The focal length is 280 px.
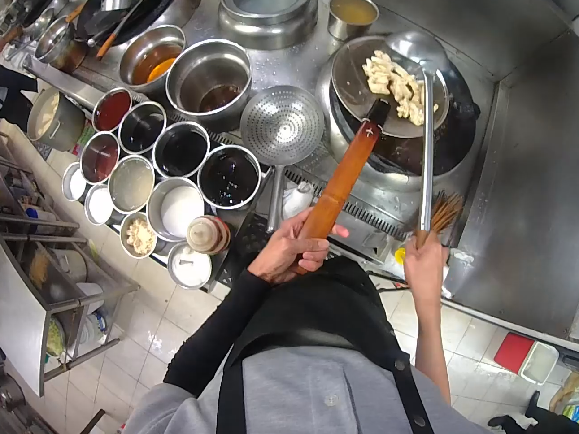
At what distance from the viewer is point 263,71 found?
2.809 ft

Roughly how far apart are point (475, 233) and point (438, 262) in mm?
505

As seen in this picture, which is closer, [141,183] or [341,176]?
[341,176]

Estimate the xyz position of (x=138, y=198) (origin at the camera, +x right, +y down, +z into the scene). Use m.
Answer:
(-0.406, -0.044, 0.658)

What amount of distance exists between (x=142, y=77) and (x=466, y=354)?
238.4 cm

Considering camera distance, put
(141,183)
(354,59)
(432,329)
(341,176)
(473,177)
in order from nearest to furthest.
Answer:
(432,329) → (341,176) → (354,59) → (141,183) → (473,177)

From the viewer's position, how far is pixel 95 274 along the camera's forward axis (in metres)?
1.379

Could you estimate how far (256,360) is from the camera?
27.8 cm

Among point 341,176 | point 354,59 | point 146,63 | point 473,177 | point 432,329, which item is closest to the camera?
point 432,329

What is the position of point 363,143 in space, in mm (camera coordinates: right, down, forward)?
(144, -144, 512)

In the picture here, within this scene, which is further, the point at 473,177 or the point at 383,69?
the point at 473,177

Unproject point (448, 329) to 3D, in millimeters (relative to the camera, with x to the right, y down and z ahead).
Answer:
(1020, 757, 1483)

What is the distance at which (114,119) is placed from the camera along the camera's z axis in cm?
70.4

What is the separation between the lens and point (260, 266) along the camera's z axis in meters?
0.428

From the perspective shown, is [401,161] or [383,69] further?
[401,161]

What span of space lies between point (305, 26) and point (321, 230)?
80.0 centimetres

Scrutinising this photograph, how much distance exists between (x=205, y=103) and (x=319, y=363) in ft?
2.808

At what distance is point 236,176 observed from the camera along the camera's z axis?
0.710 metres

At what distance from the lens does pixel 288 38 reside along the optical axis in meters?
0.838

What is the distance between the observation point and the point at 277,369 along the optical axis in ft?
0.851

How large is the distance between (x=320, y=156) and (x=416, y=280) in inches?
21.15

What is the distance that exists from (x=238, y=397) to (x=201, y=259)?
50.3 cm

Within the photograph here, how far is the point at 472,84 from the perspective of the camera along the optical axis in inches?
33.67
